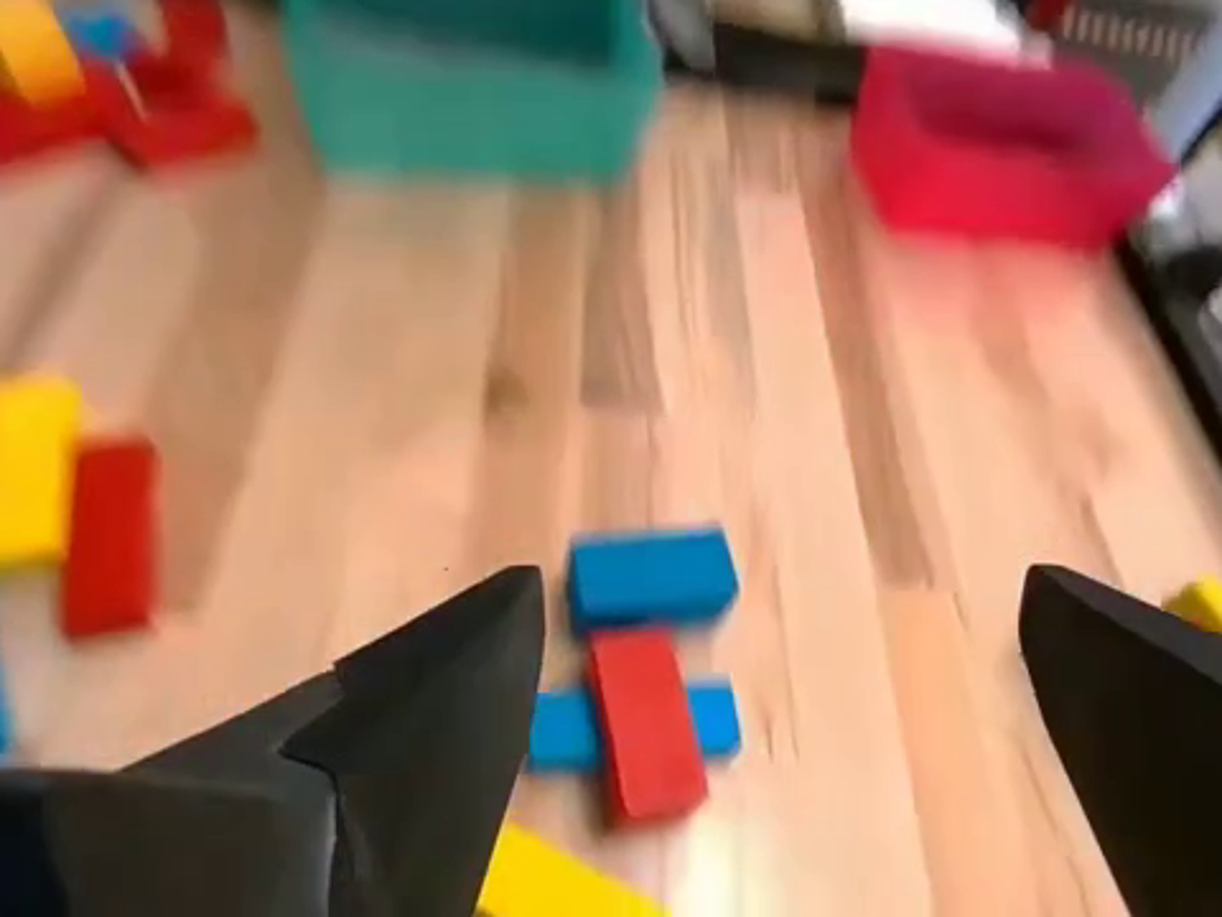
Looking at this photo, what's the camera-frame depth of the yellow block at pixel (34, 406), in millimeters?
Maybe 302 millimeters.
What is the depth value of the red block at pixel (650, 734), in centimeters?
28.0 centimeters, roughly.
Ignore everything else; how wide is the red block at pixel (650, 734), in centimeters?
It measures about 3.0 centimeters.
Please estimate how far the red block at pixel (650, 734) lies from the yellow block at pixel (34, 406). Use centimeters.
Estimated: 25.6 centimeters.
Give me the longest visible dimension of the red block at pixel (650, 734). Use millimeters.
Estimated 63 millimeters.
